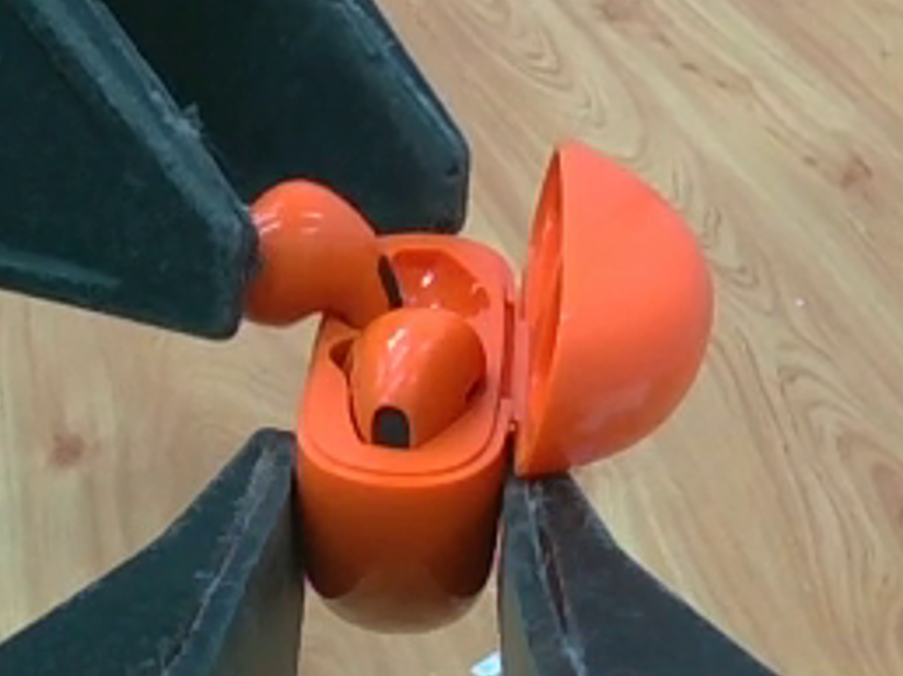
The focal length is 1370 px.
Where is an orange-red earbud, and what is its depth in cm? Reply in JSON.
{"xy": [414, 366], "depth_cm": 12.7}
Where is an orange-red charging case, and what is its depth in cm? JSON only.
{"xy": [593, 348], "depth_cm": 12.0}
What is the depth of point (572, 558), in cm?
10.7
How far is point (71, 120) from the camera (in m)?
0.133
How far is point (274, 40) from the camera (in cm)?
17.2
